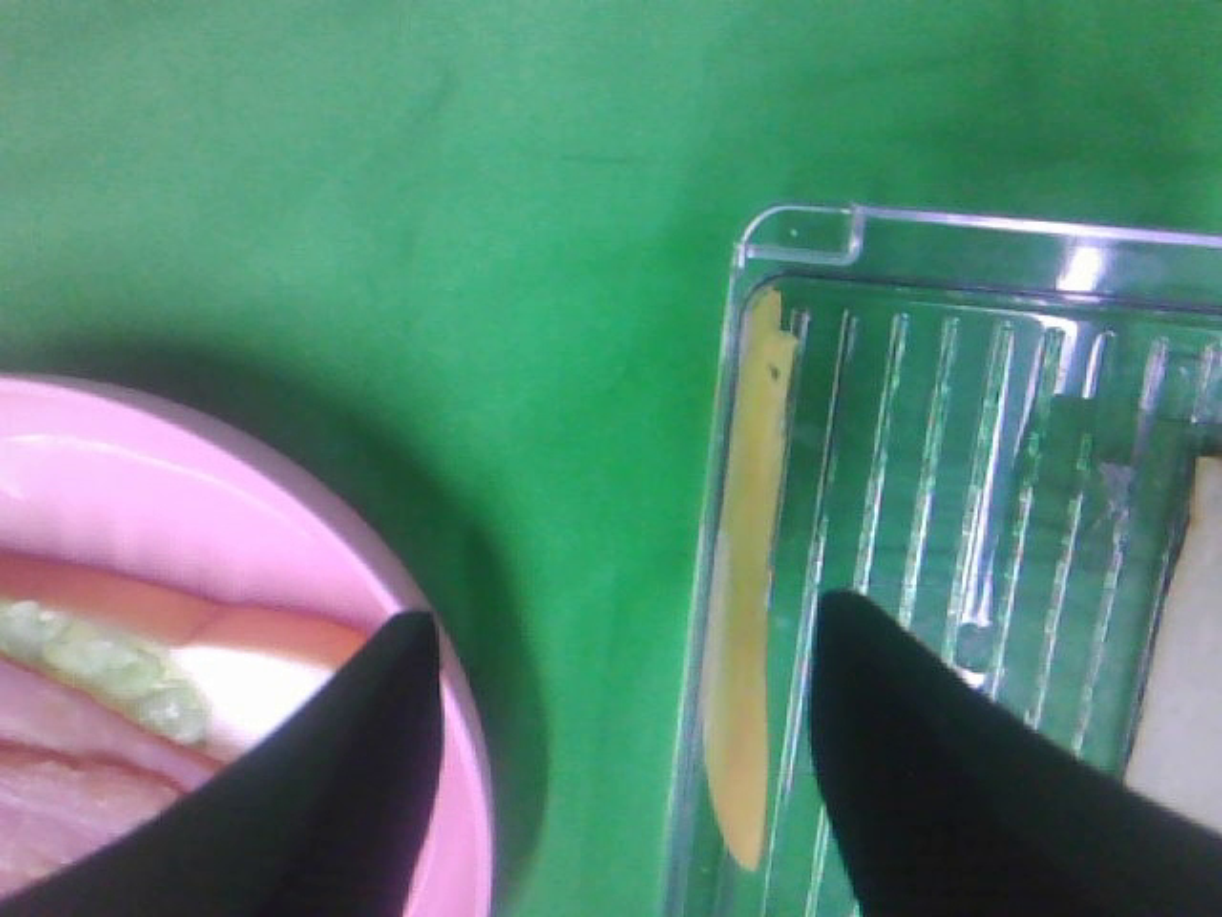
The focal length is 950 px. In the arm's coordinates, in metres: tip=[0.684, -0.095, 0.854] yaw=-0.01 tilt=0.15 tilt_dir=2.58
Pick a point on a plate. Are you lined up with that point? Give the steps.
Plate: at (121, 478)
Spot straight below the gripper: (660, 426)
Gap right in the image ≈ -0.130 m
Gap up in the image ≈ -0.015 m
Image right, in the arm's axes = (cos(yaw), sin(yaw)) = (cos(-0.01), sin(-0.01)) = (1.000, -0.010)
Image up, in the arm's axes = (-sin(yaw), cos(yaw)) = (0.010, 1.000)
Move = gap right · image right + gap up · image up = -0.130 · (1.000, -0.010) + (-0.015) · (0.010, 1.000) = (-0.130, -0.014) m
Goal = tip + move = (0.684, -0.095) + (-0.130, -0.014) = (0.554, -0.109) m
Distance to move = √((-0.130)² + (-0.014)²) = 0.131 m
Lined up (within 0.02 m)? 0.131 ≥ 0.02, so no
